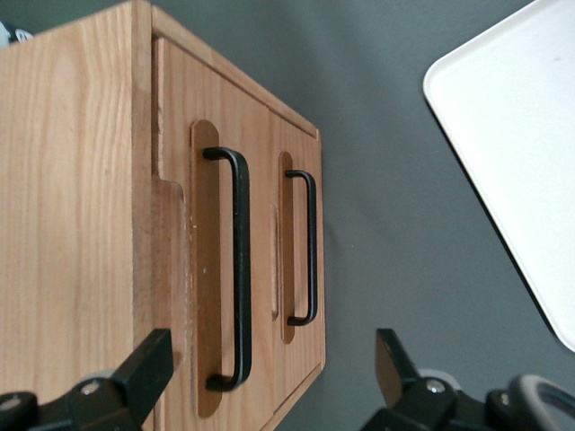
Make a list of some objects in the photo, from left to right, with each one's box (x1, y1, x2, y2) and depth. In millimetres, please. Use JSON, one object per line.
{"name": "wooden cabinet", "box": [0, 1, 325, 430], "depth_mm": 189}
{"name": "white tray", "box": [424, 0, 575, 351], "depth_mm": 401}

